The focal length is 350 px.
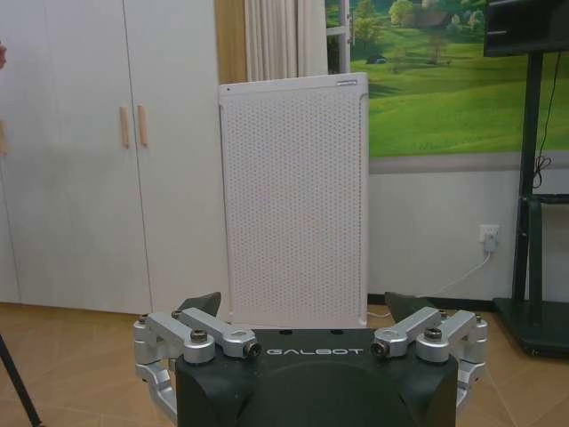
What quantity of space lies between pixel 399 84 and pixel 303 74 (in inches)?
18.37

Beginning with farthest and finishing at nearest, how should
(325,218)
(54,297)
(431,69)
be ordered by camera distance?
(54,297), (431,69), (325,218)

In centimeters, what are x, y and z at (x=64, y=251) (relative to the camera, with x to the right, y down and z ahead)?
(-108.0, 16.0, 170.4)

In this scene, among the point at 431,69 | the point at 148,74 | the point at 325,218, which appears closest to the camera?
the point at 325,218

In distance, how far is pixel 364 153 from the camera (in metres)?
1.254

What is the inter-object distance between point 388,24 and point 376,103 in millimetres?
359

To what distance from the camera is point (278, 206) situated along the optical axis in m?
1.345

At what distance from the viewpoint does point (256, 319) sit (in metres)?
1.447

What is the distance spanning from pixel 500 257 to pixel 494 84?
80.2cm

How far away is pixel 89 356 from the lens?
4.611ft

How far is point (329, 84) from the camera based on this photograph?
1.231 metres

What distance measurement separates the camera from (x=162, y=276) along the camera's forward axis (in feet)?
5.209

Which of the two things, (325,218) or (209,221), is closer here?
(325,218)

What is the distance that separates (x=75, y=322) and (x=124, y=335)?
12.95 inches

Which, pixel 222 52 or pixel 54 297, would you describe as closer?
pixel 222 52

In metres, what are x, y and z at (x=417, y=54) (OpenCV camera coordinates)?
(0.617, -0.763, 1.615)

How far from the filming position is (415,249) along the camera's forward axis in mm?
1767

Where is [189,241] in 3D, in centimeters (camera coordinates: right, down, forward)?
(-41.3, 9.9, 152.1)

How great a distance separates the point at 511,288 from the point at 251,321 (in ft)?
4.141

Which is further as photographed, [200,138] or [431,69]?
[431,69]

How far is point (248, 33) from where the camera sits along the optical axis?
1.633m

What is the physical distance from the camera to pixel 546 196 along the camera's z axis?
56.10 inches

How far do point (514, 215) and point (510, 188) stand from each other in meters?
0.132
